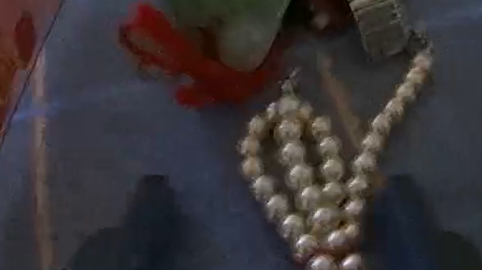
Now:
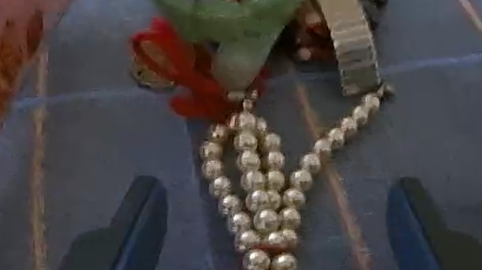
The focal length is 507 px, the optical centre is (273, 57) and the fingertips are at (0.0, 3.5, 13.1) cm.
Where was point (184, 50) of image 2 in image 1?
[187, 34]
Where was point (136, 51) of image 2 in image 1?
[125, 42]
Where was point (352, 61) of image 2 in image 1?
[373, 22]
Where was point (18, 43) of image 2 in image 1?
[7, 51]
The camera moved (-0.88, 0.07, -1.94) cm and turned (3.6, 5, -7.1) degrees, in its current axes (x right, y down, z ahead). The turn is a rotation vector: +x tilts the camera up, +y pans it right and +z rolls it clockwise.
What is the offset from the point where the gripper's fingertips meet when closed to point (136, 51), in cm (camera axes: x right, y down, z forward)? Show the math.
In image 1: (125, 42)
Lens distortion: small
With the camera's turn undone = (125, 42) rotated by (-3.6, -5, 7.1) degrees = (77, 52)
Shift in x = 77 - 136 = -59 px
Pixels from centre = 77 - 273 = -196 px
Depth = (focal length * move right - pixels from centre * move ahead) / shift = (507 * (-0.88) - (-196) * (-1.94)) / (-59) = (-446.16 - 380.24) / (-59) = -826.4 / (-59) = 14.0 cm
Right of the camera = (x - centre x) * depth / focal length = (136 - 273) * 14.0 / 507 = -3.8 cm
Down from the camera = (y - centre y) * depth / focal length = (51 - 57) * 14.0 / 507 = -0.2 cm
Offset = (right, down, depth) - fingertips = (-3.8, -0.2, 14.0) - (0.0, 3.5, 13.1) = (-3.8, -3.7, 0.9) cm
Would closing now pinch that exact spot? no
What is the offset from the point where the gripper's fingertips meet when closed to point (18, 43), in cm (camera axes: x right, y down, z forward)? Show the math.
In image 1: (7, 51)
Lens distortion: large, but it has little effect on this depth
With the camera's turn undone = (7, 51) rotated by (-3.6, -5, 7.1) degrees = (-51, 46)
Shift in x = -51 - 18 = -69 px
Pixels from centre = -51 - 273 = -324 px
Depth = (focal length * move right - pixels from centre * move ahead) / shift = (507 * (-0.88) - (-324) * (-1.94)) / (-69) = (-446.16 - 628.56) / (-69) = -1074.72 / (-69) = 15.6 cm
Right of the camera: about -8.6 cm
Down from the camera: about -0.5 cm
Offset = (right, down, depth) - fingertips = (-8.6, -0.5, 15.6) - (0.0, 3.5, 13.1) = (-8.6, -4.0, 2.5) cm
Would closing now pinch that exact spot? no
